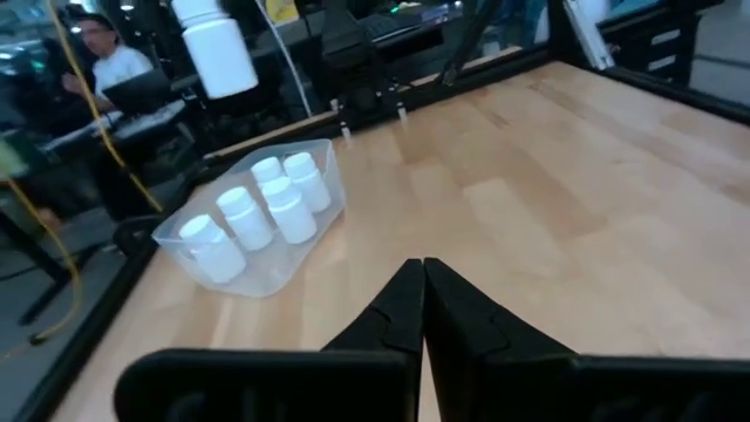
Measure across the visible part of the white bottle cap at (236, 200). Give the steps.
Physical size ~ 3.4 cm
Edge pixels: (220, 207), (250, 195)
Size in the image = sqrt((250 - 220)**2 + (207 - 195)**2) = 32 px
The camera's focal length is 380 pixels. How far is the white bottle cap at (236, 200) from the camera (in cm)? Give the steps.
Depth = focal length * physical size / size in the image = 380 * 3.4 / 32 = 40.4 cm
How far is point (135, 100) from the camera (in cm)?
208.8
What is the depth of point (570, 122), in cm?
48.8
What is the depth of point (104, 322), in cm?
42.3
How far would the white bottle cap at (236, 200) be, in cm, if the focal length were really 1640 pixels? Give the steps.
Depth = focal length * physical size / size in the image = 1640 * 3.4 / 32 = 174.2 cm
